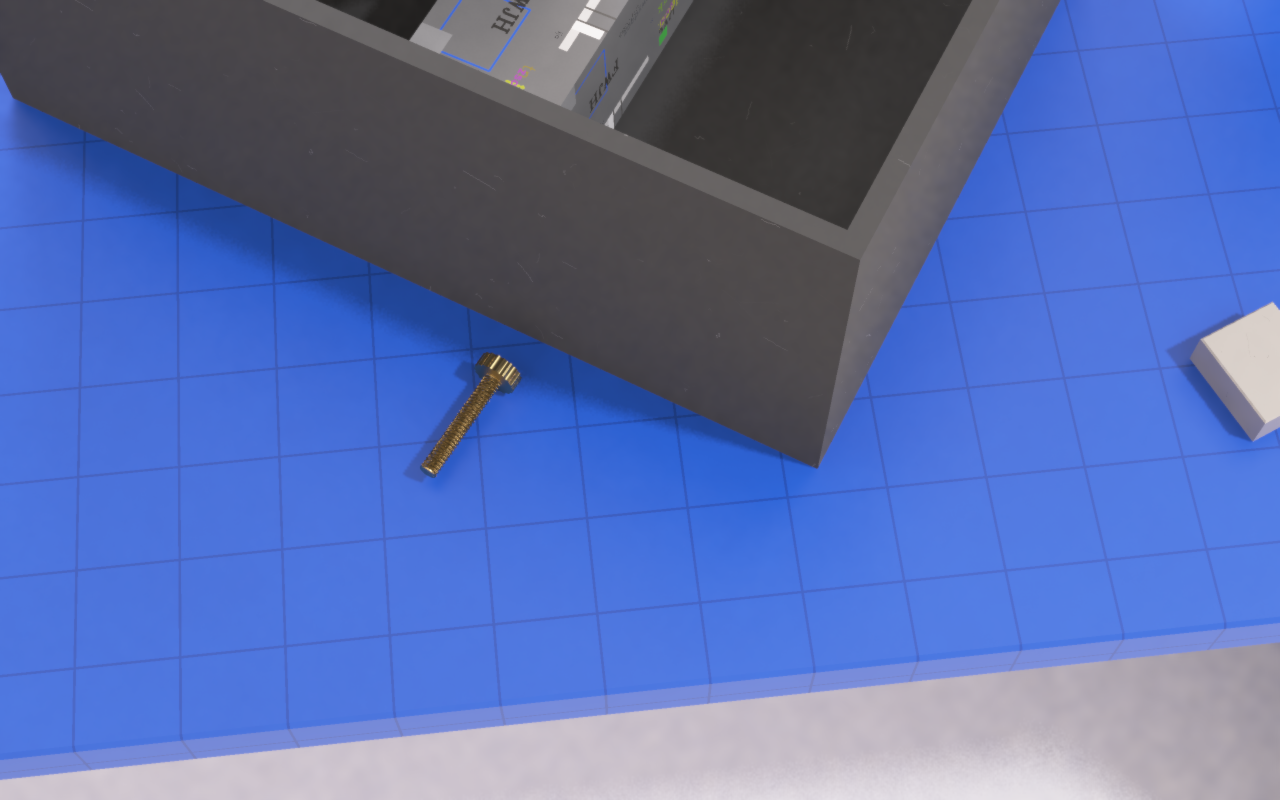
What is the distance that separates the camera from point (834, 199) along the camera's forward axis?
840mm

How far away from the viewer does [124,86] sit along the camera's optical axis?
799 mm

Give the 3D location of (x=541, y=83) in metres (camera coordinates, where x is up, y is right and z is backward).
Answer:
(0.129, -0.040, -0.783)

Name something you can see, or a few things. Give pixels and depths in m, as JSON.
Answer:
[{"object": "bolt", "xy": [490, 382], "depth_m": 0.790}]

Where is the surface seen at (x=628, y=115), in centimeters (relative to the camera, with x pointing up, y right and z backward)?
(12.7, -0.5, -85.9)

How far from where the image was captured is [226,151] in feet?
2.638

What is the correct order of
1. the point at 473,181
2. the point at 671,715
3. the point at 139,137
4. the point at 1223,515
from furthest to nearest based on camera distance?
the point at 671,715 > the point at 139,137 > the point at 1223,515 > the point at 473,181

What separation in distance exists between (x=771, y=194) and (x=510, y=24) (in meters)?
0.137

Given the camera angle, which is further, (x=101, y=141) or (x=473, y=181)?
(x=101, y=141)

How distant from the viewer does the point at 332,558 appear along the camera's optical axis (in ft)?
2.526

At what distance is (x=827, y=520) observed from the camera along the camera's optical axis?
77.7 centimetres

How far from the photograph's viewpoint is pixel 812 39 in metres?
0.878

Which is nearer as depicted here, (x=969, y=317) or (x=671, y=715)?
(x=969, y=317)

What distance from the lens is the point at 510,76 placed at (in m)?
0.785

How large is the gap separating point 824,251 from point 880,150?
0.224 metres

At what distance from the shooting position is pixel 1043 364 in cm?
80.8

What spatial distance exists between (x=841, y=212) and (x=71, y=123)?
1.133 ft

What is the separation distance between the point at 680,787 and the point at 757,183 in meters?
0.895
